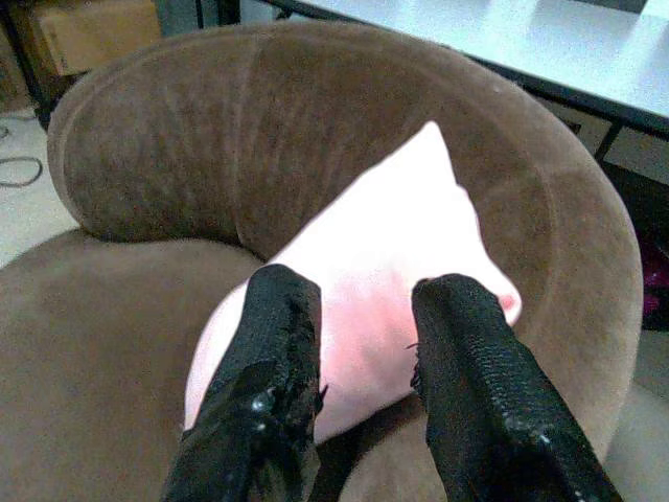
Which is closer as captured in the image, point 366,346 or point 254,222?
point 366,346

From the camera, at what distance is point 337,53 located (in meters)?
0.582

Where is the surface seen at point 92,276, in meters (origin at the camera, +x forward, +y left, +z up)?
(0.649, 0.371, -0.045)

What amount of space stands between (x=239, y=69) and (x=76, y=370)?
18.34 inches

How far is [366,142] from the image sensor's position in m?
0.541

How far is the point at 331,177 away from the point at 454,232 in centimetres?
29.9

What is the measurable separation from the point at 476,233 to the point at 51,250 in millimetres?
694

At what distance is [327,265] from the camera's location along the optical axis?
0.347 metres

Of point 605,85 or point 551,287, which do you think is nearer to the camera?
point 551,287

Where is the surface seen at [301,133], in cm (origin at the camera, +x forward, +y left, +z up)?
(59.7, 4.7, 16.0)

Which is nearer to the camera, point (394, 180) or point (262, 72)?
point (394, 180)

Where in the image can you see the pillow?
[387,240]

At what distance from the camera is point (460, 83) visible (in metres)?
0.500

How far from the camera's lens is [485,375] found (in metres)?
0.064

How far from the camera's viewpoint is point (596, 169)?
41.1 cm

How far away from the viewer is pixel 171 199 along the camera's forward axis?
700 millimetres

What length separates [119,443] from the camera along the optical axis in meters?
0.467

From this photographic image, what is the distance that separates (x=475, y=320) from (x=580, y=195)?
37.1 centimetres
